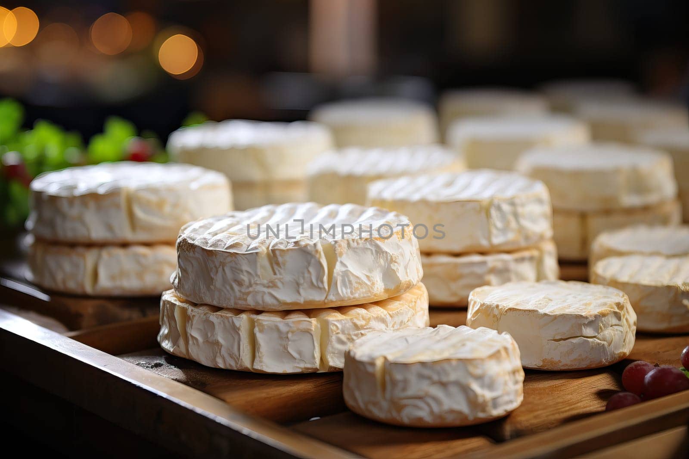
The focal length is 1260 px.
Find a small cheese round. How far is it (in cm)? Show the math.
Pixel: (280, 333)
Edges: (158, 339), (426, 323)
Size in pixels = √((426 - 158)² + (339 - 323)²) = 268 px
Real size ≈ 11.9 cm
Distance = focal length × real size / size in pixels = 1260 × 11.9 / 268 = 55.9 cm
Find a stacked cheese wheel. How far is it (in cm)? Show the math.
Pixel: (290, 287)
Edges: (162, 309), (420, 264)
Size in pixels = √((420 - 162)² + (309 - 264)²) = 262 px
Real size ≈ 11.6 cm
Distance = focal length × real size / size in pixels = 1260 × 11.6 / 262 = 55.8 cm
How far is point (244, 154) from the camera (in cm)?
72.4
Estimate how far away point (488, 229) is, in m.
0.615
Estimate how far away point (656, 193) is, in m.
0.695
